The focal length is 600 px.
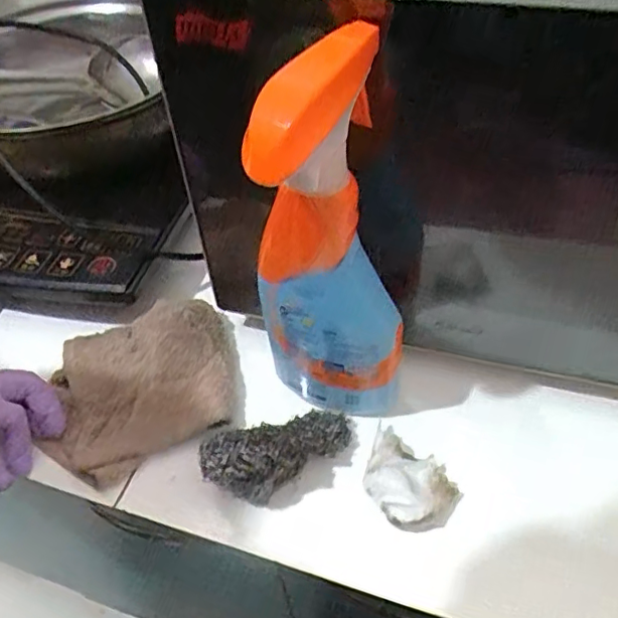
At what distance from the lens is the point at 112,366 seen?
0.48 meters

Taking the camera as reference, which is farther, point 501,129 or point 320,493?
point 320,493

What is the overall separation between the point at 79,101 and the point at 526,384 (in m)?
0.58

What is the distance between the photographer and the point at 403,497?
386 mm

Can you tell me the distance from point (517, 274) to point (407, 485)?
0.788 ft

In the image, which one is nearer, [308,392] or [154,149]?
[308,392]

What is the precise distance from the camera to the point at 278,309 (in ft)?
1.27

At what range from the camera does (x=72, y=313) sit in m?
0.55

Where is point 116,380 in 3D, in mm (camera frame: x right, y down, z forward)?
(-150, 56, 467)

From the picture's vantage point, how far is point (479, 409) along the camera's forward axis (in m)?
0.49

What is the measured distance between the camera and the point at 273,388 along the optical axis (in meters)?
0.56

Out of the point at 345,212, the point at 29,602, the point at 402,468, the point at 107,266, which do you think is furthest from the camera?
the point at 29,602

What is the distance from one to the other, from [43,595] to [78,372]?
877 millimetres

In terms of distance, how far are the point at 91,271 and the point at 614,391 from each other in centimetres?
43.1

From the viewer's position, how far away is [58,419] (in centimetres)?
45.8

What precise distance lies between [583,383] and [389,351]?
0.17 m

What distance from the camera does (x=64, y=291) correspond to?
52.2cm

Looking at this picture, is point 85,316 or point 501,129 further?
point 85,316

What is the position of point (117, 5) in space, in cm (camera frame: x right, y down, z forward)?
(-25.3, -40.1, 79.4)

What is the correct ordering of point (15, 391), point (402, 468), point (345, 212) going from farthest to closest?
point (15, 391)
point (402, 468)
point (345, 212)

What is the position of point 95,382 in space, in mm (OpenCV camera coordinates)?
(-166, 58, 468)

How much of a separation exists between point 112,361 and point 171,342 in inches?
2.04

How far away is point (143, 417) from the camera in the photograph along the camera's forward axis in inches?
17.64
